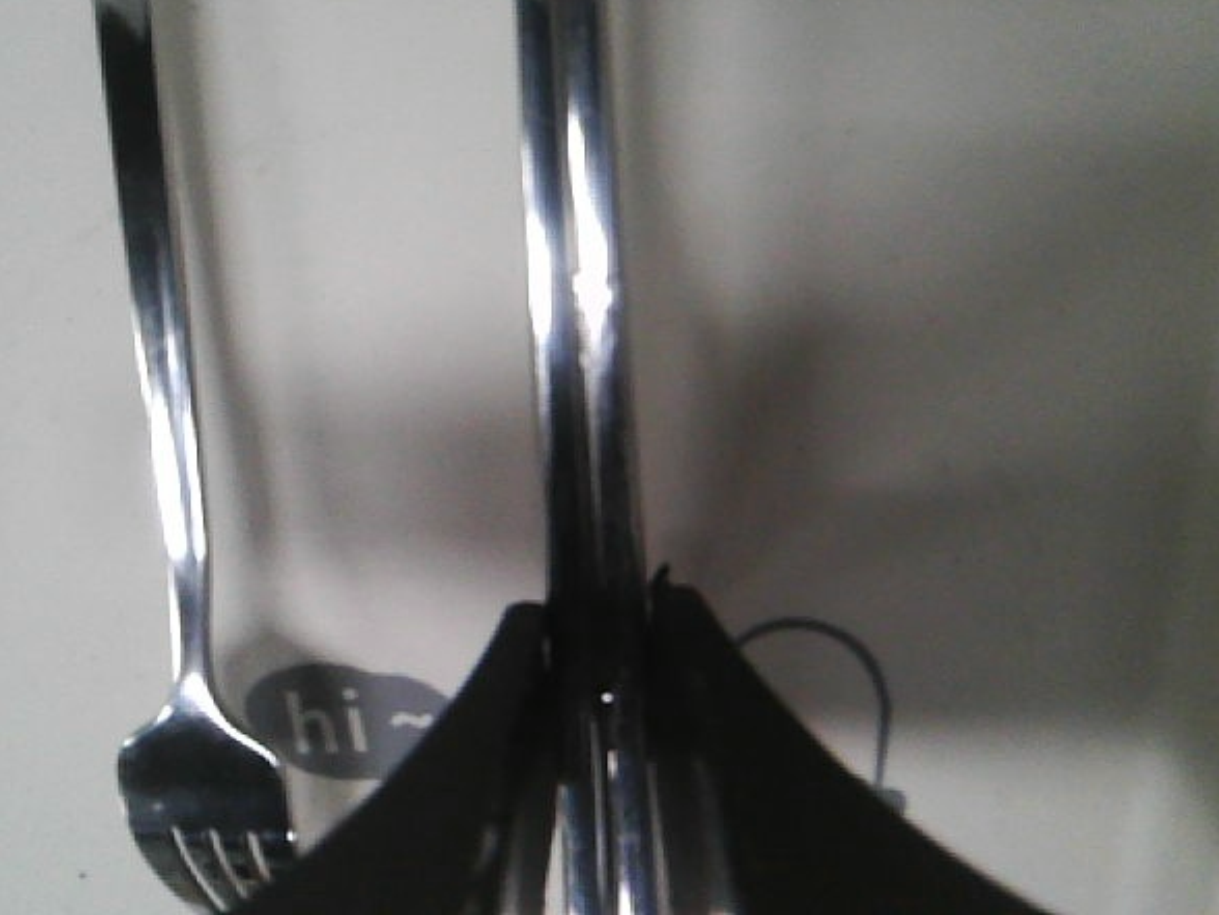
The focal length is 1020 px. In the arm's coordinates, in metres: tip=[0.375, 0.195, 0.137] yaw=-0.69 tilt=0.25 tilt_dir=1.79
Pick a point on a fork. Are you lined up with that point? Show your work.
Fork: at (202, 785)
Spot straight below the gripper: (610, 673)
Gap right in the picture ~ -0.055 m
Gap up in the picture ~ -0.020 m
Picture right, in the arm's axes = (cos(yaw), sin(yaw)) = (cos(-0.69), sin(-0.69)) = (0.771, -0.637)
Picture up, in the arm's axes = (-sin(yaw), cos(yaw)) = (0.637, 0.771)
Move = gap right * picture right + gap up * picture up = -0.055 * (0.771, -0.637) + (-0.020) * (0.637, 0.771) = (-0.055, 0.020) m
New position = tip + move = (0.375, 0.195) + (-0.055, 0.020) = (0.320, 0.215) m
Distance to move = sqrt((-0.055)**2 + 0.020**2) = 0.059 m
Lined up (within 0.02 m)? 0.059 >= 0.02, so no
